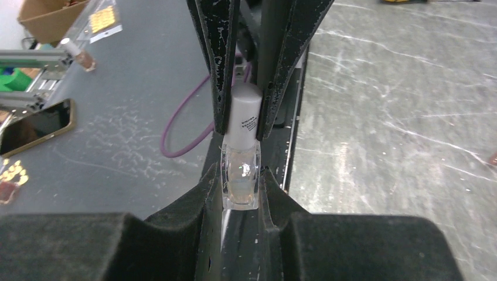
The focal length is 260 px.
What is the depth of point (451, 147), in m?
0.322
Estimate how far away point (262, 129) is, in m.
0.124
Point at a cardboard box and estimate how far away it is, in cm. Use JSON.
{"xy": [47, 19], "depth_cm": 66.7}
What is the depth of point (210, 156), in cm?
38.0
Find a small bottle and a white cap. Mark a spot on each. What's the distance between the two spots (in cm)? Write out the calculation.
Small bottle: pixel (240, 150), depth ≈ 12.5 cm
White cap: pixel (245, 92), depth ≈ 11.0 cm
Difference in the image plane ≈ 2.6 cm
Depth difference = 12.5 - 11.0 = 1.5 cm
Total distance = √(difference in the image plane² + depth difference²) = √(2.6² + 1.5²) = 3.0 cm
